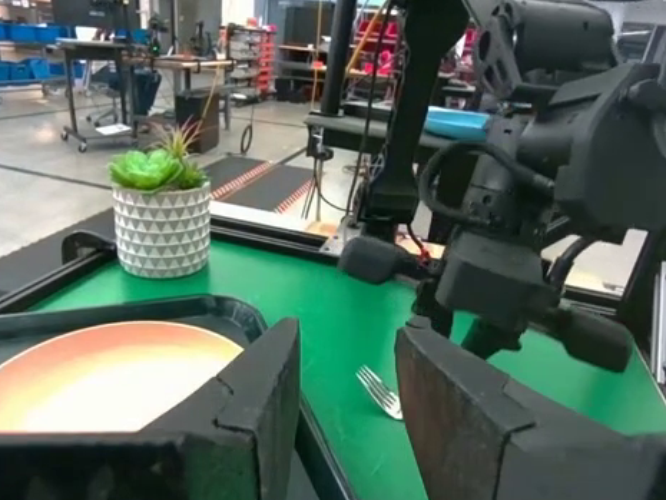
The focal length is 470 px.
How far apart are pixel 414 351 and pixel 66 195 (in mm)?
3873

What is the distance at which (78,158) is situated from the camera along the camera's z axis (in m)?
4.19

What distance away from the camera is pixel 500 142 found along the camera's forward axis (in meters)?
0.29

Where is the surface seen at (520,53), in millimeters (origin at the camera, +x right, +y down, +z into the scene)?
(116, -122, 295)

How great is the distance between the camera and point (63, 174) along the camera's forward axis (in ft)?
12.39

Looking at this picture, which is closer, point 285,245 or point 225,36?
point 285,245

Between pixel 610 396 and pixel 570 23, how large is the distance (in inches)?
16.56

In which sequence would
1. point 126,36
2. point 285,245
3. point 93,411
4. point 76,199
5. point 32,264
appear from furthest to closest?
point 126,36
point 76,199
point 32,264
point 285,245
point 93,411

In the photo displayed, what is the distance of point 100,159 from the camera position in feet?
13.88

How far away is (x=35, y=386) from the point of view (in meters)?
0.42

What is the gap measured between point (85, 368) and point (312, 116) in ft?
2.90

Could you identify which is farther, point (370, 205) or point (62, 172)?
point (62, 172)

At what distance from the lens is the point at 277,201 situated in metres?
3.38

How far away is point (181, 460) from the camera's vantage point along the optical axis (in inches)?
1.34

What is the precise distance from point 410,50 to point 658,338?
1.531 feet

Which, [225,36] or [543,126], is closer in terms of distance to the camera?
[543,126]

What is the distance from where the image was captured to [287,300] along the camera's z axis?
64.6 cm

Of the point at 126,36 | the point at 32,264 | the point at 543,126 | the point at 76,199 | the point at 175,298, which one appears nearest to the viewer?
the point at 543,126

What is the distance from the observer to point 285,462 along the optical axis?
81 millimetres

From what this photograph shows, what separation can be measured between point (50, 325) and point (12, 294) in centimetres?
8.7

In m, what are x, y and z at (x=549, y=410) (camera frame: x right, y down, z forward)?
(0.030, 0.022, 0.066)

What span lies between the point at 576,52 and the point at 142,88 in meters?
5.13

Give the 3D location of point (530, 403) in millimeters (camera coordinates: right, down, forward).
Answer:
(28, 22, 67)
